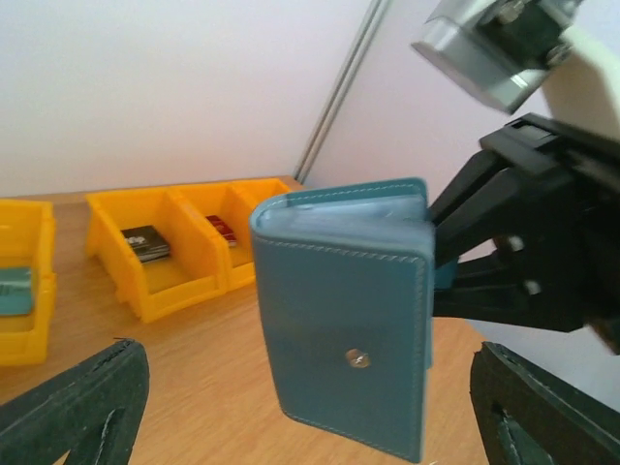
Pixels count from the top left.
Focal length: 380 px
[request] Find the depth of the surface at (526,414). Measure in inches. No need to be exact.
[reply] Around 3 in
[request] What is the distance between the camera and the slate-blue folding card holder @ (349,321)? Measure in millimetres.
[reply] Around 141 mm
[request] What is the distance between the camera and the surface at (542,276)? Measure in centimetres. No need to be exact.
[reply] Around 14 cm
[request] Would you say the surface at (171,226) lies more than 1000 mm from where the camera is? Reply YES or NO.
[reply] NO
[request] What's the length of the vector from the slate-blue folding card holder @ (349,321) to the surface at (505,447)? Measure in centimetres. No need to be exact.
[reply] Around 7 cm
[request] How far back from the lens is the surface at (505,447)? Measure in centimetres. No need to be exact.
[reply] Around 8 cm
